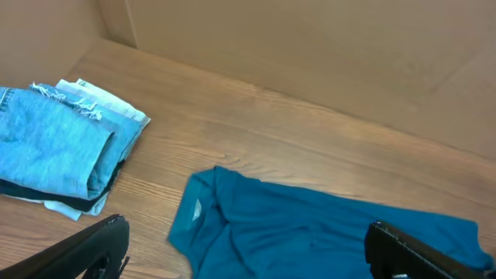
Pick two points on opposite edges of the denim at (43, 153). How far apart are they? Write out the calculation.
Real span ~ 15.4 cm
Edges: (33, 188), (59, 102)
Apparent span = sqrt((59 - 33)**2 + (188 - 102)**2) = 90 px
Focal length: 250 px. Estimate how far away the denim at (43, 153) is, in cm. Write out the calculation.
Depth = focal length * real span / apparent span = 250 * 15.4 / 90 = 42.8 cm
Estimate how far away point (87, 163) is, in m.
0.433
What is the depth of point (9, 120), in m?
0.421
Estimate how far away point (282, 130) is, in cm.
71.3
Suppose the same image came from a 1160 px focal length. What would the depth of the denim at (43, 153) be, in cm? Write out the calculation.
Depth = focal length * real span / apparent span = 1160 * 15.4 / 90 = 198.5 cm
